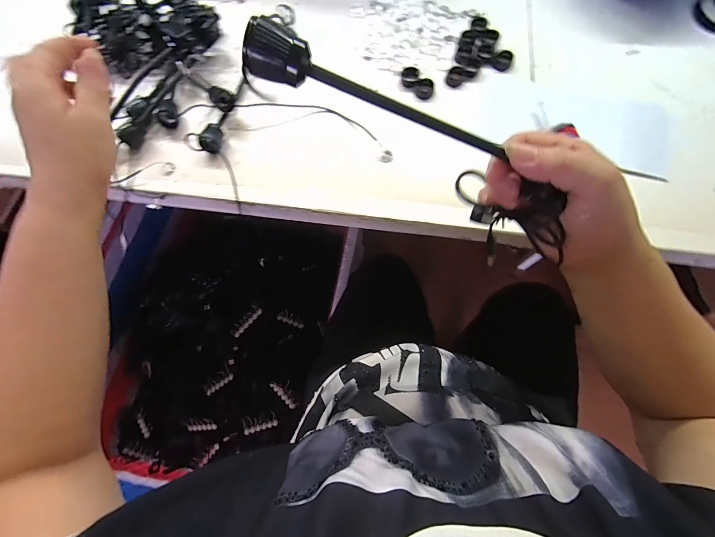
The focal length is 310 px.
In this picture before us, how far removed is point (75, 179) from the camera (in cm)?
22.2

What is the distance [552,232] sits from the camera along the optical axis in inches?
8.79

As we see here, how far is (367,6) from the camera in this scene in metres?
0.490

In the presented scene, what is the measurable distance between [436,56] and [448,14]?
3.85 inches

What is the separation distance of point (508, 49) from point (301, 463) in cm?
57.0

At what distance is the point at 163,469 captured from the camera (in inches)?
31.60

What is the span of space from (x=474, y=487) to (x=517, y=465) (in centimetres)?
3.8

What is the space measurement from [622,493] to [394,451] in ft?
0.503

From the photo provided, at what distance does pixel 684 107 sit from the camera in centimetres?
39.1

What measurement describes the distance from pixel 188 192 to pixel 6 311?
0.725 ft

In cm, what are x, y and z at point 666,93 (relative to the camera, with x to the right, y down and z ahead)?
(39.9, -22.6, 39.4)

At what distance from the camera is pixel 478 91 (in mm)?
427

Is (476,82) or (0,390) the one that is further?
(476,82)

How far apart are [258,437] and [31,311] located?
72.1 centimetres

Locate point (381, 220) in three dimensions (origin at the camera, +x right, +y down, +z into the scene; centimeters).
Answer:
(2.9, -5.8, 37.3)

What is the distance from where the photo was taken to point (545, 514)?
0.195 meters

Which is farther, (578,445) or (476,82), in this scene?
(476,82)

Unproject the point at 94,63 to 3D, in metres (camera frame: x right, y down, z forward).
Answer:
(-0.199, -0.155, 0.231)

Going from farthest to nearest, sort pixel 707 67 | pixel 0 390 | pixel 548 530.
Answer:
1. pixel 707 67
2. pixel 0 390
3. pixel 548 530

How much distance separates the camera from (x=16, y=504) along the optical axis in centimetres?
17.5

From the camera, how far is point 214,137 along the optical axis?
39.6cm

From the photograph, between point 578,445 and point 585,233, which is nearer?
point 585,233

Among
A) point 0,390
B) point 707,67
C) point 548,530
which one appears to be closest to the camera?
point 548,530
